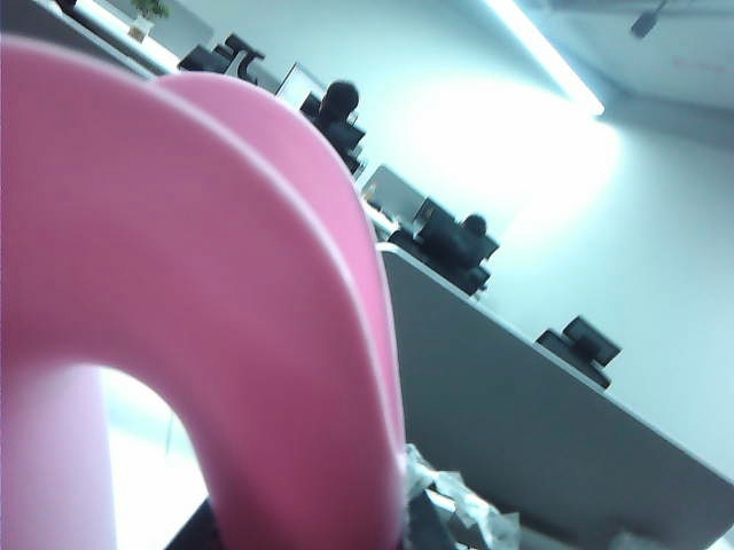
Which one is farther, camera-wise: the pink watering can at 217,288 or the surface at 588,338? The surface at 588,338, I'd say.
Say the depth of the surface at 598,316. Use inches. Approximately 118.4 in.
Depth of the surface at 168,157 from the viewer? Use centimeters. Looks like 7.2 cm.
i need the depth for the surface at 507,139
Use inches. The depth is 160.6 in.
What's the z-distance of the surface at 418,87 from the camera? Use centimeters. The depth is 397.8 cm.
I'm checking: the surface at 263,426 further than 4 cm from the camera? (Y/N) Y.
